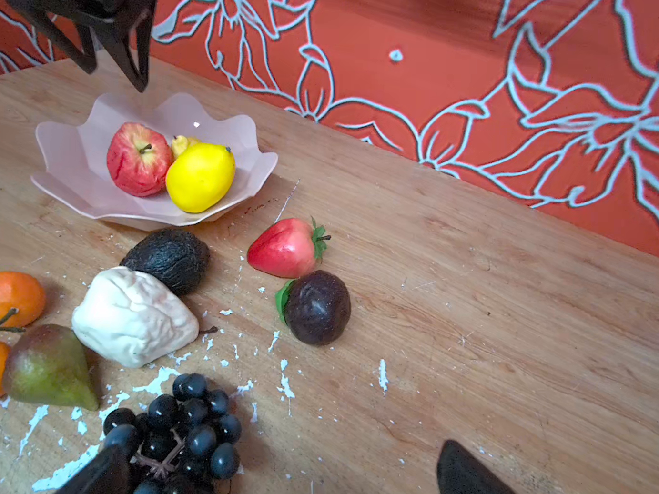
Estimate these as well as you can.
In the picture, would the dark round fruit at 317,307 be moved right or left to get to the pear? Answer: left
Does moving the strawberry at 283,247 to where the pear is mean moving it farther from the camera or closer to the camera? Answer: closer
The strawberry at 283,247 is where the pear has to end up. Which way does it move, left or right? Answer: right
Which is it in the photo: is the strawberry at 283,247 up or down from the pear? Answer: up
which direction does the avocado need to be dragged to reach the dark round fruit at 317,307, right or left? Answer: right
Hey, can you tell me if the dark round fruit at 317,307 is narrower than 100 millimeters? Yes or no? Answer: yes
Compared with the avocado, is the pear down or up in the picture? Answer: down
